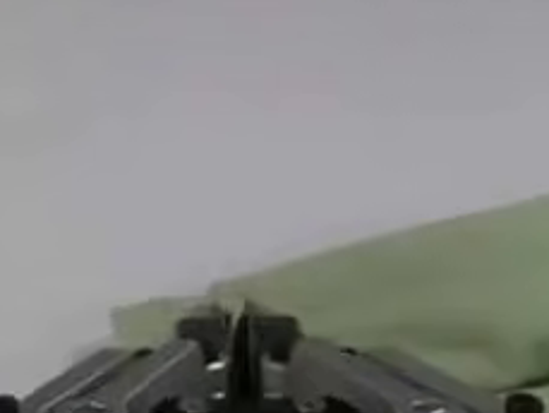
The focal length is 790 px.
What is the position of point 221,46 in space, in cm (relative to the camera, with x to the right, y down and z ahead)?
(-3.0, -8.8, 43.1)

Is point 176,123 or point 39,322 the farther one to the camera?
point 176,123

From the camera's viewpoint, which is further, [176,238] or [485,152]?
[485,152]

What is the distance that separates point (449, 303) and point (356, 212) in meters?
0.062

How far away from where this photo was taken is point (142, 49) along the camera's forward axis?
42.1cm

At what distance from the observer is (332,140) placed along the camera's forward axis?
377 millimetres

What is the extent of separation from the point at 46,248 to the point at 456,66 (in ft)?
0.826

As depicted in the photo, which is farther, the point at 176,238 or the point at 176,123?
the point at 176,123

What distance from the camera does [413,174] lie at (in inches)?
14.31

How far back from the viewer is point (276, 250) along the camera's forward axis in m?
0.314

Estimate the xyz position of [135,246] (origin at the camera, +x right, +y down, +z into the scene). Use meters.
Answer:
(-0.055, 0.015, 0.306)

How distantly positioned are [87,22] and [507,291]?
27.3 centimetres

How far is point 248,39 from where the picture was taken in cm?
44.1

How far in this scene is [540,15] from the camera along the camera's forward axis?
50.0 centimetres

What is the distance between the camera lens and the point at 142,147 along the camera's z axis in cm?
35.5

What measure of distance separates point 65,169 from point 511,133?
215mm

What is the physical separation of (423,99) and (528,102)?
57 mm

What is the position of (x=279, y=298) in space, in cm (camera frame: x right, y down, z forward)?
(0.1, 3.3, 28.9)

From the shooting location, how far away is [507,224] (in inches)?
13.17

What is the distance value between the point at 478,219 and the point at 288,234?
7.9 centimetres

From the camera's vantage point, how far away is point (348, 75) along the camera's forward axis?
42.2cm
